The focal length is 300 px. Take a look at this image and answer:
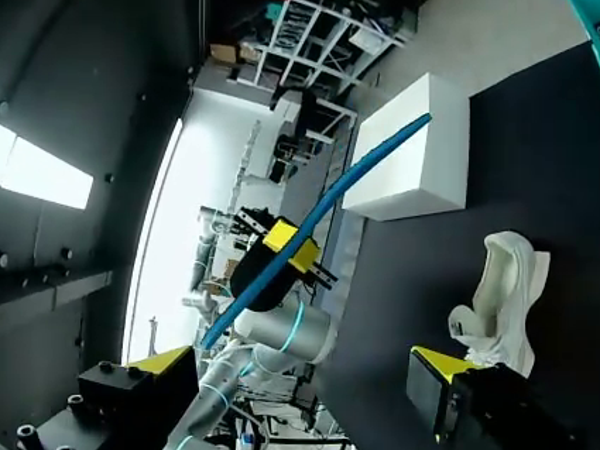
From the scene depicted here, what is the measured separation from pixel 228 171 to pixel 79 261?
9.471ft

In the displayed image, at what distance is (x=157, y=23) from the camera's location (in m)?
3.168

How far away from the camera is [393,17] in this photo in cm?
261.0

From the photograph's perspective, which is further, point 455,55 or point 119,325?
point 119,325

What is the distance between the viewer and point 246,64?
4.749m

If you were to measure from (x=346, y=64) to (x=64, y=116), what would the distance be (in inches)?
155.55

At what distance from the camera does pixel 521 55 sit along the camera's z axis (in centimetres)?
120.3

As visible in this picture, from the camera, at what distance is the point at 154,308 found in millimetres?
4462

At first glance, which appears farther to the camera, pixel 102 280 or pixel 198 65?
pixel 198 65

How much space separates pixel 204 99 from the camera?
191.37 inches

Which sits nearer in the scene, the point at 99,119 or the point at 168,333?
the point at 99,119

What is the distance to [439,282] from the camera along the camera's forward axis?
60.3 centimetres

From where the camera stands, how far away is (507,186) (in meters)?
0.475

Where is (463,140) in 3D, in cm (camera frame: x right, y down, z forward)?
(37.9, -20.3, 59.8)

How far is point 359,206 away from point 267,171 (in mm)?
4276

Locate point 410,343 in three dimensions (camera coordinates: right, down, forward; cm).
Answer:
(26.3, 27.9, 63.2)

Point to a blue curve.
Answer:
(309,227)

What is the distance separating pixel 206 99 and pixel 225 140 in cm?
91.2
